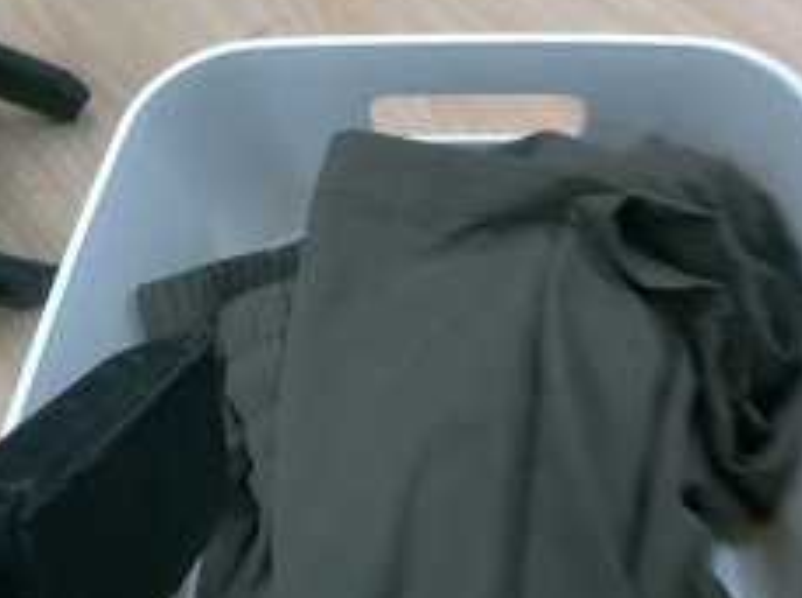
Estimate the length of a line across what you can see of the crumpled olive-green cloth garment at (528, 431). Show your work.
Real size ≈ 15.3 cm
Opposite edges: (239, 431), (796, 431)
Apparent size = 796 - 239 = 557 px
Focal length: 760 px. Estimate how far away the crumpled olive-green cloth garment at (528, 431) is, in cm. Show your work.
Distance = focal length · real size / apparent size = 760 · 15.3 / 557 = 20.9 cm
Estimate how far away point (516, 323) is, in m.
0.204
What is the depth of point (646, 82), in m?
0.234
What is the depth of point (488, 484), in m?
0.189
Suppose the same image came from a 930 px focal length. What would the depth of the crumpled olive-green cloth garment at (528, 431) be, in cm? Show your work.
Distance = focal length · real size / apparent size = 930 · 15.3 / 557 = 25.5 cm
